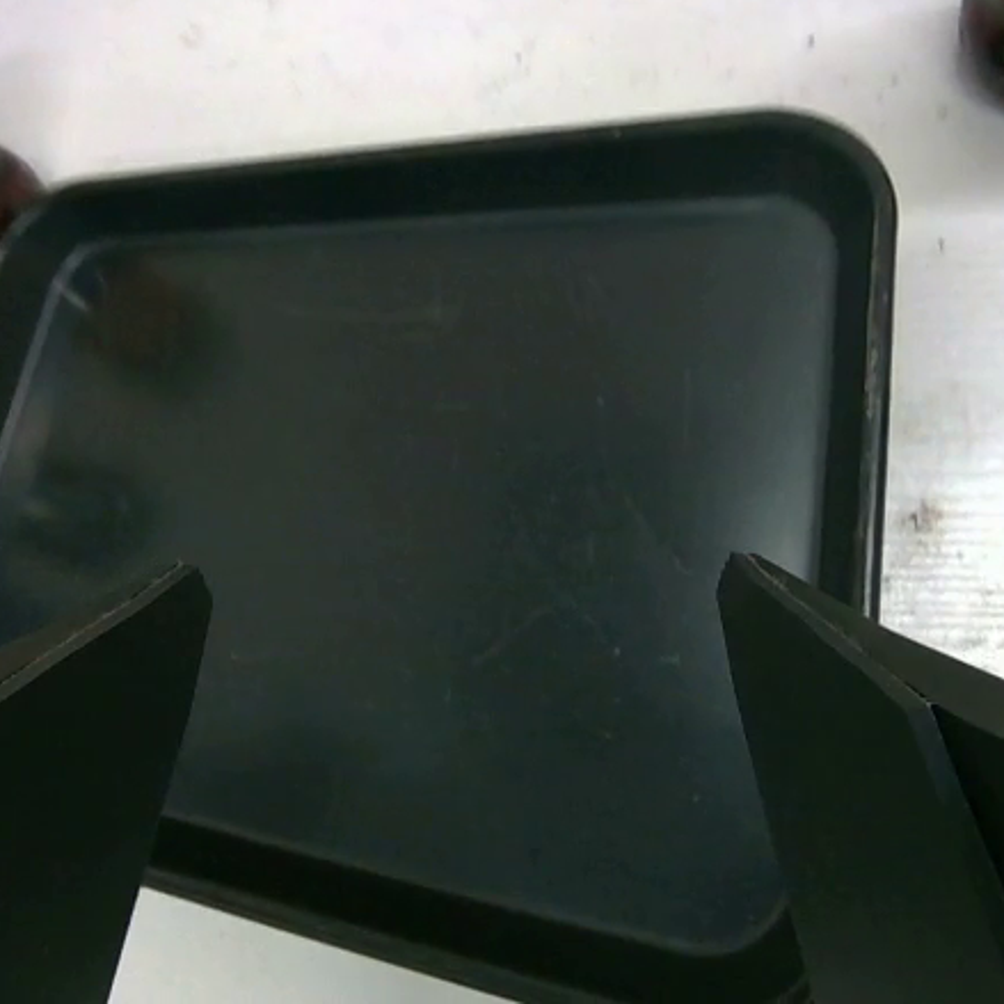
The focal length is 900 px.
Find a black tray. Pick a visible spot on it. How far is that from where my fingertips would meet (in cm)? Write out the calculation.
Where the fingertips would meet: at (460, 579), depth ≈ 14.9 cm
Black tray: at (458, 408), depth ≈ 29.0 cm
Ahead = object depth - fingertip depth = 29.0 - 14.9 = 14.1 cm
Right of the fingertips ≈ -0.5 cm
Down from the fingertips ≈ -3.7 cm
Distance = √(ahead² + right² + down²) = √(14.1² + (-0.5)² + (-3.7)²) = 14.6 cm
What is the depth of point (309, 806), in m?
0.263
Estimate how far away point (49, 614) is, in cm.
32.4
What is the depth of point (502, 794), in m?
0.244
